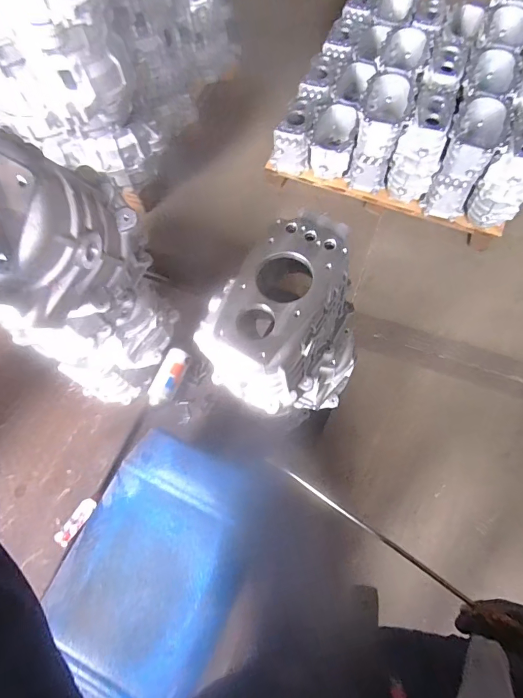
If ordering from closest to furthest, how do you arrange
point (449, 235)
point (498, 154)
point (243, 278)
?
point (243, 278)
point (498, 154)
point (449, 235)

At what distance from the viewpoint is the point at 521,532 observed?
1.503 meters

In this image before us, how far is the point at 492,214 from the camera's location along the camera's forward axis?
1470 millimetres

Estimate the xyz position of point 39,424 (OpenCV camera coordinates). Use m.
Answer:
(-0.538, 0.184, 0.972)

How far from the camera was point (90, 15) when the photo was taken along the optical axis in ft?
3.656

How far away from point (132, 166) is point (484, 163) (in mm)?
1243

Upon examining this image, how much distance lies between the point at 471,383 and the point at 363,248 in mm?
699

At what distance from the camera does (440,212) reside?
155.5 cm

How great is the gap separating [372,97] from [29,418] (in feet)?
4.958

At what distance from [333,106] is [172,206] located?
76.4cm

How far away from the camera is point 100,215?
423 millimetres

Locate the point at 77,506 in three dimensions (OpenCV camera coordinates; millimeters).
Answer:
(-409, 352, 882)

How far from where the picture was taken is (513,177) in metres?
1.334

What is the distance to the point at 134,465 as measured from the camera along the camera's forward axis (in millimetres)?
703

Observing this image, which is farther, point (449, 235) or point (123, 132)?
point (449, 235)

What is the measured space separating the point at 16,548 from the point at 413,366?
1377mm

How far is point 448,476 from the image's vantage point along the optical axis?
158.2 cm

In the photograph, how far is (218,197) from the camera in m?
1.740

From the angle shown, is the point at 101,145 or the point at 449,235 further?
the point at 449,235

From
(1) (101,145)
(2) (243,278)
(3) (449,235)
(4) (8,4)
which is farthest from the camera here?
(3) (449,235)

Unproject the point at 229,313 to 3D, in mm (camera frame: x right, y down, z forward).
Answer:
(-42, -47, 538)

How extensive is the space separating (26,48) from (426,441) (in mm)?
1866
